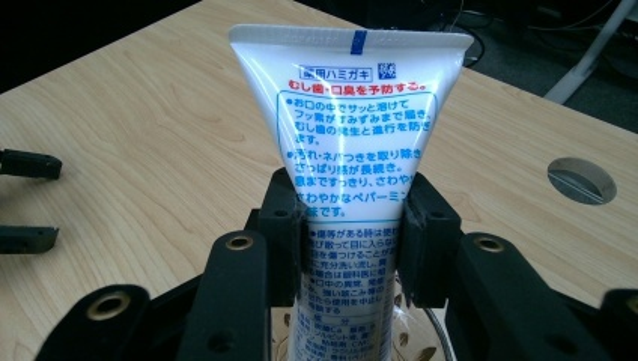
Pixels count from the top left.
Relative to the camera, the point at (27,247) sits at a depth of 23.9 cm.
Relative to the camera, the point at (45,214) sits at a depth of 28.0 cm.
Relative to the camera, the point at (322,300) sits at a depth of 8.8 cm.
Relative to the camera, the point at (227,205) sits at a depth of 27.4 cm.
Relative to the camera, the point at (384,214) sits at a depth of 8.5 cm.
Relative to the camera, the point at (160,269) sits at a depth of 24.3 cm.
